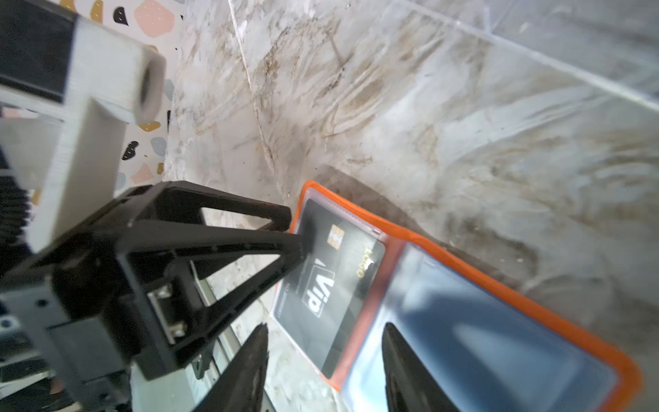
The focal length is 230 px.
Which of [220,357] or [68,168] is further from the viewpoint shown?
[220,357]

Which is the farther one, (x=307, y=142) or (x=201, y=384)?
(x=201, y=384)

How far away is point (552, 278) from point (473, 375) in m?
0.04

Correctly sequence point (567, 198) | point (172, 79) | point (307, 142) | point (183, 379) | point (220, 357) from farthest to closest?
point (172, 79) > point (183, 379) > point (220, 357) > point (307, 142) > point (567, 198)

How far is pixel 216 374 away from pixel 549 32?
0.37 meters

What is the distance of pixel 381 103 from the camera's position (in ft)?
0.43

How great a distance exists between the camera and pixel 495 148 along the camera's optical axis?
94mm

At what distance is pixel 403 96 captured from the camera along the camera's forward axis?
0.12m

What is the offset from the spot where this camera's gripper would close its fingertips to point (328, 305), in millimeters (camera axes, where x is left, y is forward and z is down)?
(-3, 36, 3)

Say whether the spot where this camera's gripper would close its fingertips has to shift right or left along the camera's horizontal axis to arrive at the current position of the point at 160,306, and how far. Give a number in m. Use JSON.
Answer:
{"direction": "left", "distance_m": 0.068}

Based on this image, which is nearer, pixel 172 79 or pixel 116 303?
pixel 116 303

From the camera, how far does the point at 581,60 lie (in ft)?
0.26

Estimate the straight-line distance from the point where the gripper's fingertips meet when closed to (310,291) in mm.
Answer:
45

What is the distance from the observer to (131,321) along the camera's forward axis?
93mm

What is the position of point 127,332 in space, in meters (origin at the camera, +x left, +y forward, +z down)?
(0.081, 0.094, 0.049)

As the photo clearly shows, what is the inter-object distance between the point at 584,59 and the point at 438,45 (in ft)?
0.17

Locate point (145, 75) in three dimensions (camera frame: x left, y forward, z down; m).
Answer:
(0.077, 0.098, -0.052)

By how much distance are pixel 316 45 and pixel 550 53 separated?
135mm

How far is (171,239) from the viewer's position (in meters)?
0.10

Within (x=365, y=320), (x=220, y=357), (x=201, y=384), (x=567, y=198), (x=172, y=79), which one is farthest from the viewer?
(x=172, y=79)

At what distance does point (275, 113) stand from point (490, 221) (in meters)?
0.17

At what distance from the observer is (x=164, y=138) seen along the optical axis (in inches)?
20.01

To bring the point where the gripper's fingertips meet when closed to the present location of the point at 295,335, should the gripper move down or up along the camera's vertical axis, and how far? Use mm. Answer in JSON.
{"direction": "down", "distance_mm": 29}

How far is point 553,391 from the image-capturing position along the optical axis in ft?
0.25

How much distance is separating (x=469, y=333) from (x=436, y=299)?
0.051 ft

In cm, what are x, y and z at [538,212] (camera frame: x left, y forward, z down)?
(-7.8, 8.4, 0.3)

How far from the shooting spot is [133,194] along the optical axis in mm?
143
